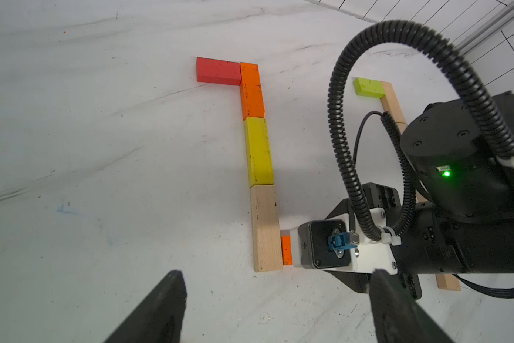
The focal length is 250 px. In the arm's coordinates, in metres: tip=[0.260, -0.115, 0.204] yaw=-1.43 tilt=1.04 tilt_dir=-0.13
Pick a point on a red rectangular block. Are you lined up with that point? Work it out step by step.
Red rectangular block: at (217, 71)
Where the gripper would land if lowered straight down: (192, 287)
Offset right in the picture ≈ -0.005 m (measured parallel to the ground, though from here the point appears right of the landing spot)
Offset up in the picture ≈ 0.245 m
Picture right, in the arm's axes = (cos(yaw), sin(yaw)) = (cos(-1.43), sin(-1.43)) = (0.140, -0.990)
Picture up, in the arm's axes = (-sin(yaw), cos(yaw)) = (0.990, 0.140)
Move = offset right × picture right + offset up × picture up = -0.005 × (0.140, -0.990) + 0.245 × (0.990, 0.140) = (0.242, 0.039) m
Goal = tip + move = (0.260, -0.115) + (0.242, 0.039) = (0.502, -0.076) m
Length of the move = √(0.242² + 0.039²) = 0.245 m
Lined up (within 0.02 m)? 0.245 ≥ 0.02, so no
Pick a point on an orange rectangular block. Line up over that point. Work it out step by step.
Orange rectangular block: at (251, 91)
Where the gripper would land if lowered straight down: (192, 287)
Offset right in the picture ≈ 0.044 m
Offset up in the picture ≈ 0.226 m
Picture right, in the arm's axes = (cos(yaw), sin(yaw)) = (cos(-1.43), sin(-1.43)) = (0.140, -0.990)
Picture up, in the arm's axes = (-sin(yaw), cos(yaw)) = (0.990, 0.140)
Move = offset right × picture right + offset up × picture up = 0.044 × (0.140, -0.990) + 0.226 × (0.990, 0.140) = (0.230, -0.012) m
Goal = tip + move = (0.260, -0.115) + (0.230, -0.012) = (0.490, -0.127) m
Length of the move = √(0.230² + (-0.012)²) = 0.230 m
Lined up already (within 0.02 m)? 0.230 ≥ 0.02, so no
